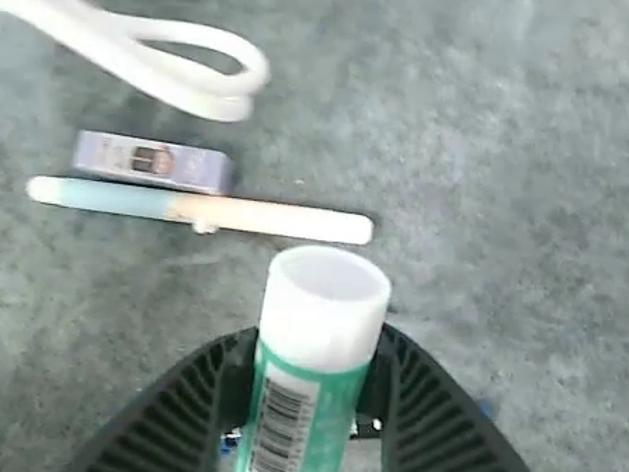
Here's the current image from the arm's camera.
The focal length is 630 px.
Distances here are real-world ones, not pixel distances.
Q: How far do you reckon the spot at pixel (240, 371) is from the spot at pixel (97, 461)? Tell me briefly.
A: Approximately 1.3 in.
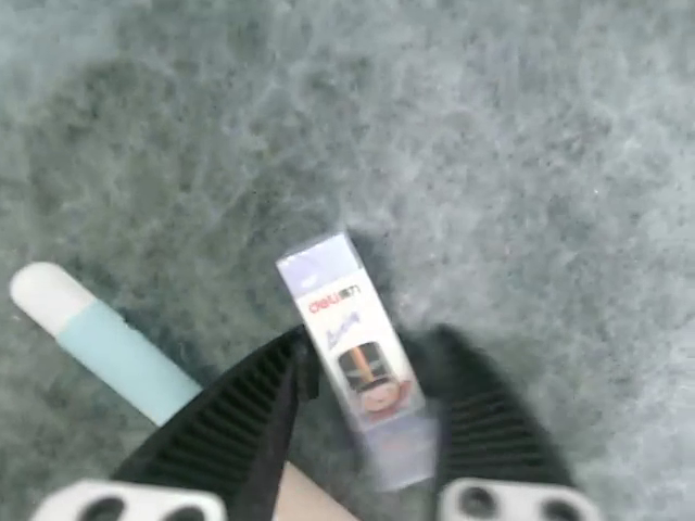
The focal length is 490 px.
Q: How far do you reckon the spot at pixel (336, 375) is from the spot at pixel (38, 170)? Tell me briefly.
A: Approximately 3.2 in.
